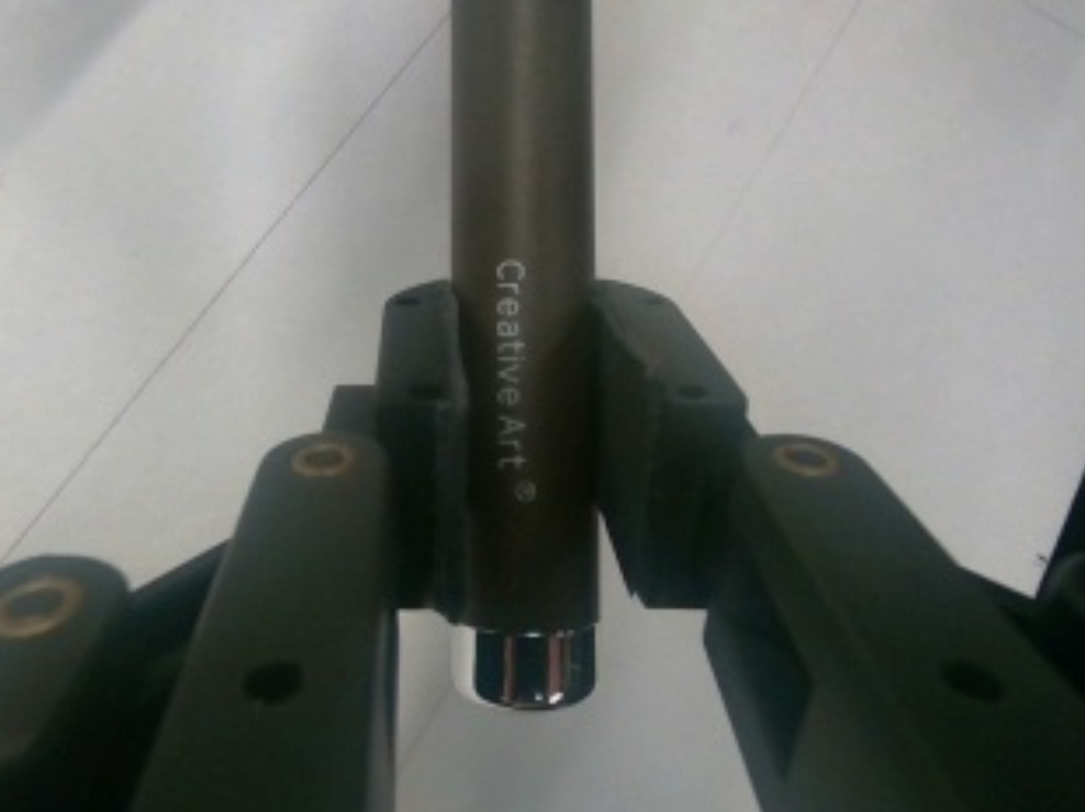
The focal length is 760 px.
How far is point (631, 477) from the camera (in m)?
0.088
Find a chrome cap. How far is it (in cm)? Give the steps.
Pixel: (526, 673)
Edges: (453, 668), (593, 668)
Size in the image = 593 - 453 = 140 px
Actual size ≈ 1.9 cm
Distance = focal length * actual size / size in the image = 760 * 1.9 / 140 = 10.3 cm
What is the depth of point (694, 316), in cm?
18.9
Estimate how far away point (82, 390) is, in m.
0.169
